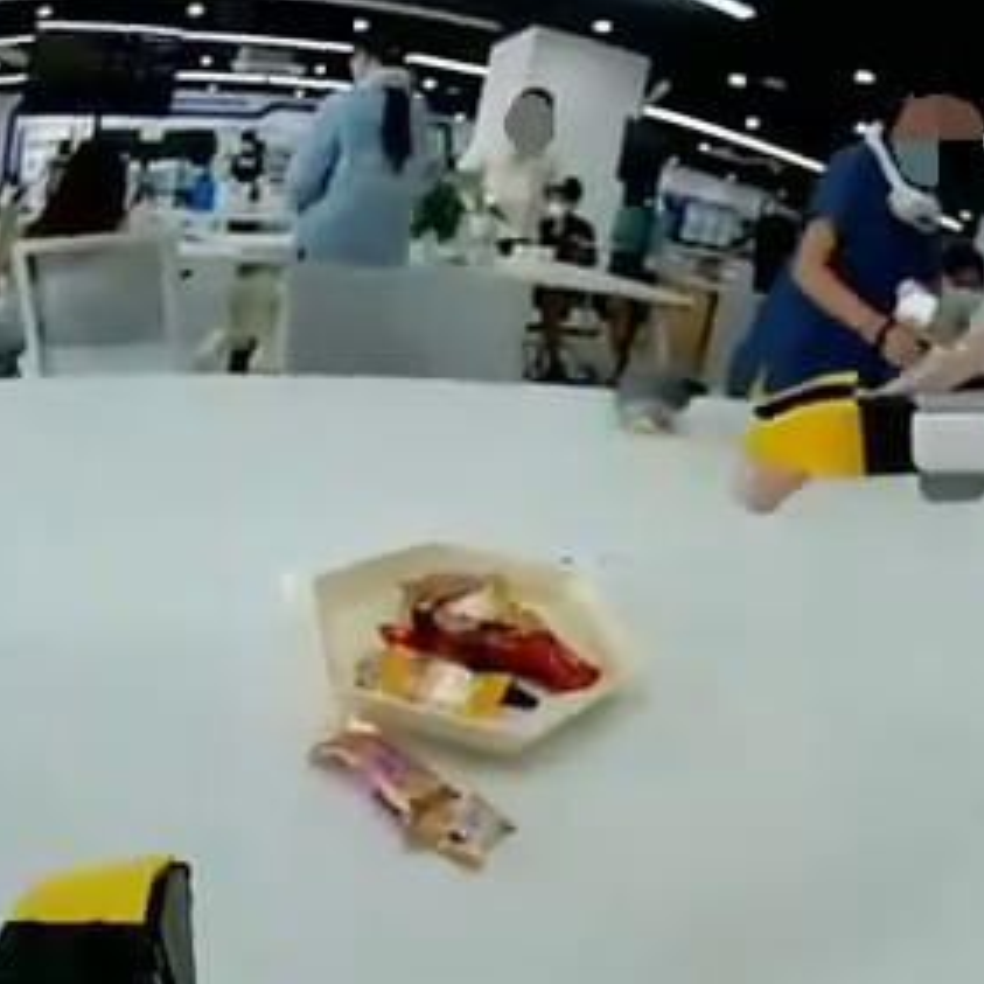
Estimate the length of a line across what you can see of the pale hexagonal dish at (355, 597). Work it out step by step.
True size ≈ 20.5 cm
Edges: (317, 618), (630, 681)
Size in the image = √((630 − 317)² + (681 − 618)²) = 319 px
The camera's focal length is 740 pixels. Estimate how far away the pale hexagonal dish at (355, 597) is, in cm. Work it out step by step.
Distance = focal length × true size / size in the image = 740 × 20.5 / 319 = 47.6 cm
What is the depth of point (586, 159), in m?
5.387
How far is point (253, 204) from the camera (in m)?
5.495
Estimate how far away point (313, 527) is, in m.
0.605
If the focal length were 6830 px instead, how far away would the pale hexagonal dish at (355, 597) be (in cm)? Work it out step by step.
Distance = focal length × true size / size in the image = 6830 × 20.5 / 319 = 438.9 cm
